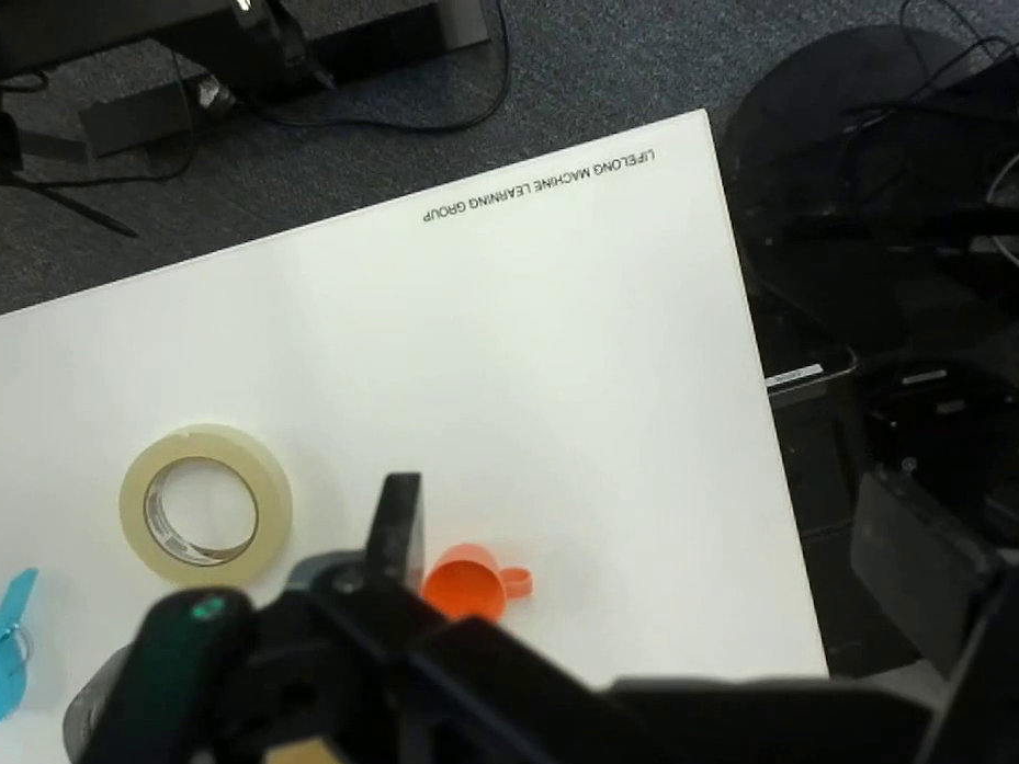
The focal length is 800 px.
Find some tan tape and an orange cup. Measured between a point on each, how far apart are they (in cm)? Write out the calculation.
Tan tape: pixel (201, 566), depth ≈ 57.9 cm
Orange cup: pixel (470, 584), depth ≈ 57.7 cm
Difference in the image plane ≈ 19.4 cm
Depth difference = 57.9 - 57.7 = 0.2 cm
Total distance = sqrt(difference in the image plane^2 + depth difference^2) = sqrt(19.4^2 + 0.2^2) = 19.4 cm
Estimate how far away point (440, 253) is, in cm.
55.0
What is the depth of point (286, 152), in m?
1.292
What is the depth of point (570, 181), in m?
0.537
